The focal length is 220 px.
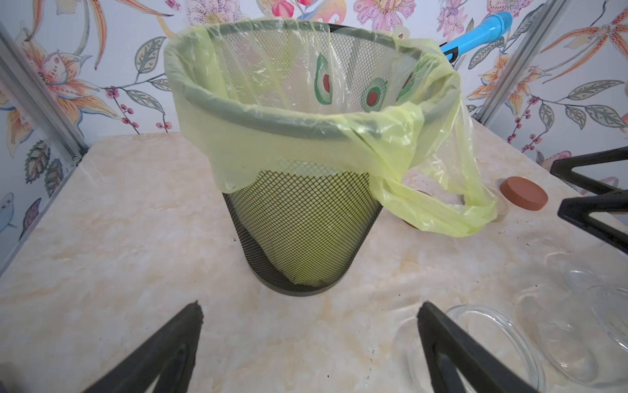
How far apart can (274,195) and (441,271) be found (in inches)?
13.06

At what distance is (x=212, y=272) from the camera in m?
0.325

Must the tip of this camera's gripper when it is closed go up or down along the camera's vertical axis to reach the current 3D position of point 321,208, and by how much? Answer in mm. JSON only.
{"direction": "up", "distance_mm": 38}

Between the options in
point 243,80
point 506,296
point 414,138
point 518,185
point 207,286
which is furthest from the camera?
point 518,185

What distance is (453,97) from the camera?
151 mm

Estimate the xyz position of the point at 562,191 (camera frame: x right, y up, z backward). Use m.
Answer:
(0.602, -0.001, -0.525)

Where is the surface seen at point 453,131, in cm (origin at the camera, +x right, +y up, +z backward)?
(13.7, 5.4, -21.1)

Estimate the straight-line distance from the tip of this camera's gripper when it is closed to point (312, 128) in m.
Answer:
0.081

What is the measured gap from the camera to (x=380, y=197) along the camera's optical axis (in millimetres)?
156

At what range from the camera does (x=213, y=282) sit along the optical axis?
31.6 cm

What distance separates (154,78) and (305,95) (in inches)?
15.31

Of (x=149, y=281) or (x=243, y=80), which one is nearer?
(x=243, y=80)

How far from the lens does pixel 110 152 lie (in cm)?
48.1

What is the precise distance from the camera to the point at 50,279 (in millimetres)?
299

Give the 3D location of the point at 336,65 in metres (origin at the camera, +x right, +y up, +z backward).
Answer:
(0.031, 0.146, -0.273)

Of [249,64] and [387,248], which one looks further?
[387,248]

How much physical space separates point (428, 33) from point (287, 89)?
497 mm

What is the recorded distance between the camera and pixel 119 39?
16.38 inches

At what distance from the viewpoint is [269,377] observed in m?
0.250

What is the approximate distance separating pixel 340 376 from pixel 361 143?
26.7cm

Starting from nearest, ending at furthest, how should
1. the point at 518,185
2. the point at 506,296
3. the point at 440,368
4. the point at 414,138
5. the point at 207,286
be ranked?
the point at 440,368, the point at 414,138, the point at 207,286, the point at 506,296, the point at 518,185

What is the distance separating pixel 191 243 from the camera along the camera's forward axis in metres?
0.354

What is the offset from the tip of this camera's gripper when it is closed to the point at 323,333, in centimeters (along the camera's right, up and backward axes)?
(1.6, -12.1, -19.0)

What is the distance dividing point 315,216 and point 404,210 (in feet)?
0.219

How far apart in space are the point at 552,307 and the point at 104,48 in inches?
34.45

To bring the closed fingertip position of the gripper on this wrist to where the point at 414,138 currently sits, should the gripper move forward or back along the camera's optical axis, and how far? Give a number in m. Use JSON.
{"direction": "forward", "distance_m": 0.032}

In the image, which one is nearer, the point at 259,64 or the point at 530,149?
the point at 259,64
